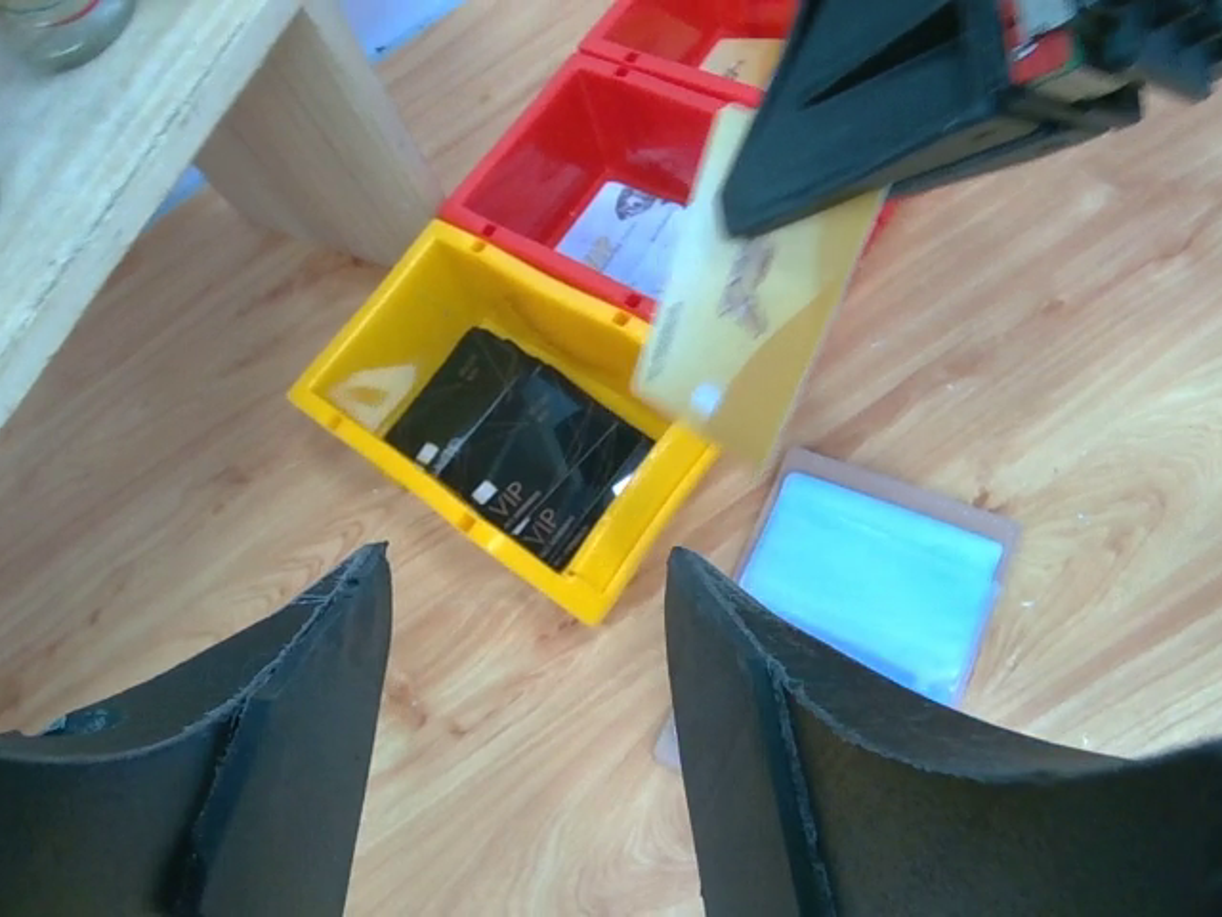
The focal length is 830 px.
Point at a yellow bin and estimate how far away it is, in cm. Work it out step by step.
Position in the image: (461, 285)
Edge pixels: (376, 293), (669, 517)
Apparent span = sqrt((669 - 376)^2 + (517 - 293)^2) = 369 px
Physical span ≈ 18.1 cm
Distance = focal length * physical span / apparent span = 830 * 18.1 / 369 = 40.7 cm
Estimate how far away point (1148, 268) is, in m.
0.384
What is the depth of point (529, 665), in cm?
39.6
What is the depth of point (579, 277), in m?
0.378
